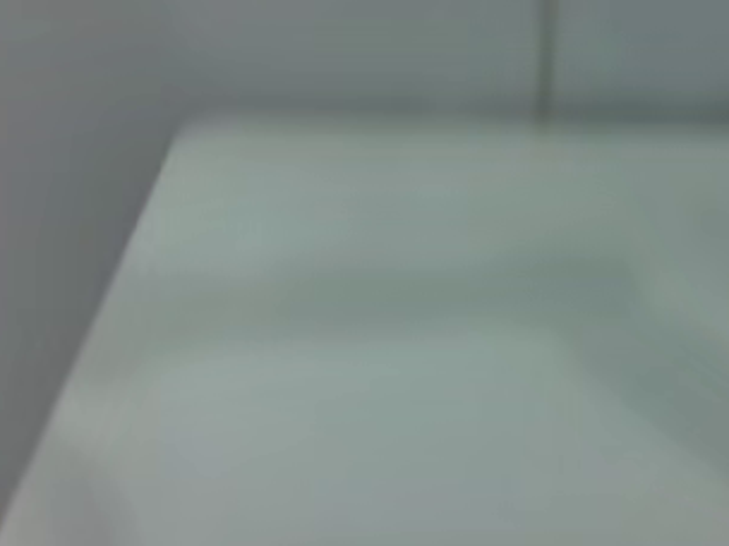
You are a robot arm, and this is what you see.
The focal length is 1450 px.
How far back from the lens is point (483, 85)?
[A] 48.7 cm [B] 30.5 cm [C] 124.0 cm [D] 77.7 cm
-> [D] 77.7 cm
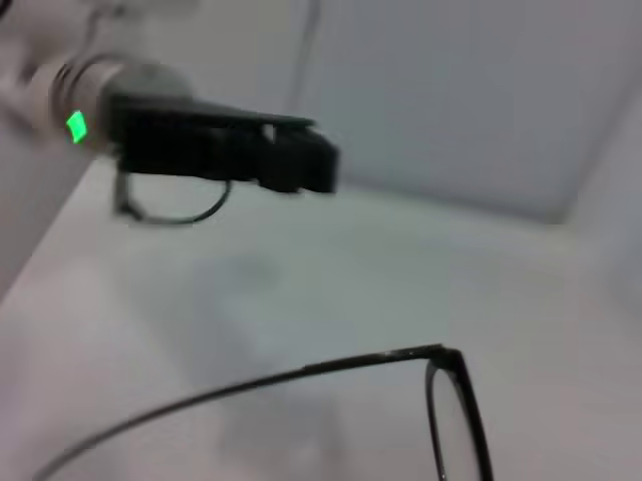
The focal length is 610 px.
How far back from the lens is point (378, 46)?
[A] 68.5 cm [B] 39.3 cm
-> [A] 68.5 cm
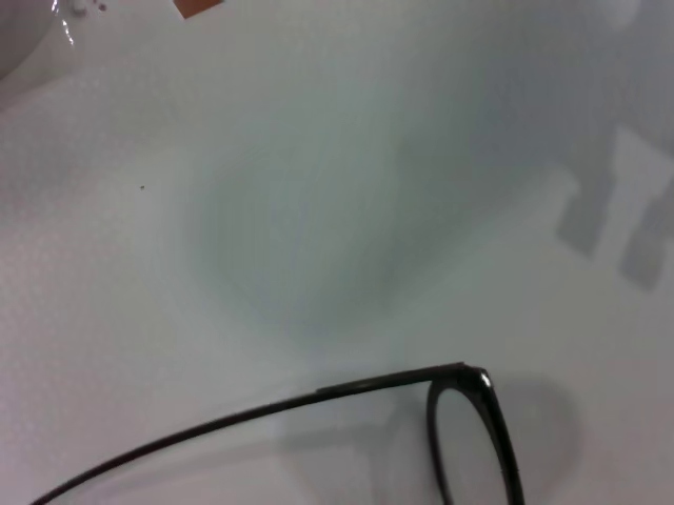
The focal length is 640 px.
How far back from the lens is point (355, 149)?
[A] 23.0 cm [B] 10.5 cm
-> [A] 23.0 cm
